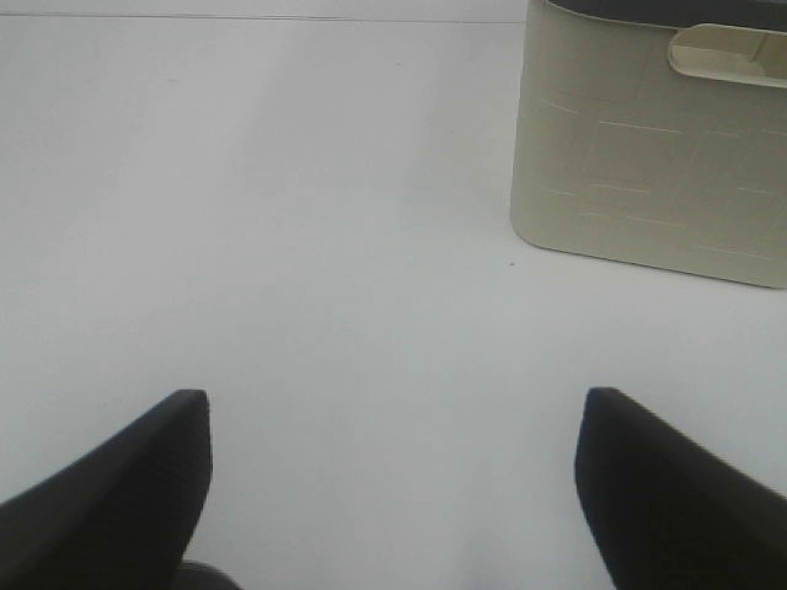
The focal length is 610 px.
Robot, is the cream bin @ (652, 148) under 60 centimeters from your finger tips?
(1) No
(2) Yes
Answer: (2)
